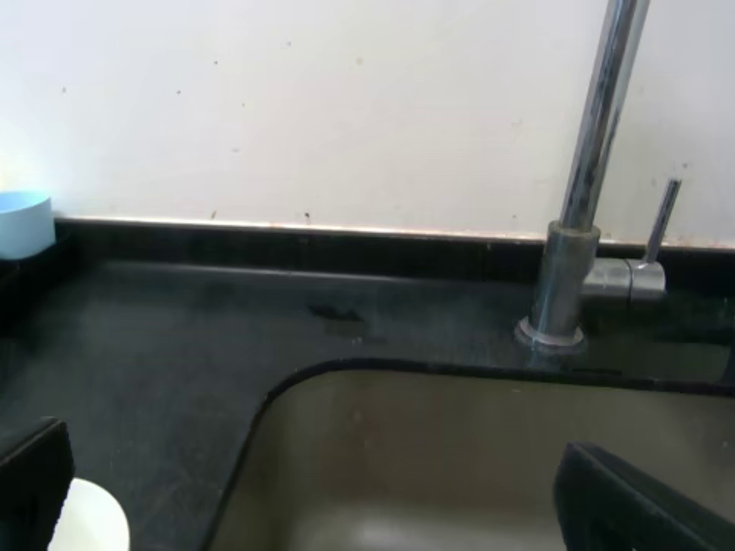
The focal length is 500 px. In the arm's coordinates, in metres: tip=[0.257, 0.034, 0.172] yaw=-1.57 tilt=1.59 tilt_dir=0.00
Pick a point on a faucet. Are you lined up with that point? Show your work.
Faucet: at (576, 276)
Spot straight below the gripper: below the image
Offset right in the image ≈ 0.194 m
Offset up in the image ≈ 0.277 m
Image right, in the arm's axes = (cos(yaw), sin(yaw)) = (cos(-1.57), sin(-1.57)) = (0.001, -1.000)
Image up, in the arm's axes = (-sin(yaw), cos(yaw)) = (1.000, 0.001)
Move = offset right · image right + offset up · image up = 0.194 · (0.001, -1.000) + 0.277 · (1.000, 0.001) = (0.277, -0.194) m
Target = tip + move = (0.257, 0.034) + (0.277, -0.194) = (0.534, -0.160) m
Length of the move = √(0.277² + (-0.194)²) = 0.338 m
Lined up (within 0.02 m)? 0.338 ≥ 0.02, so no
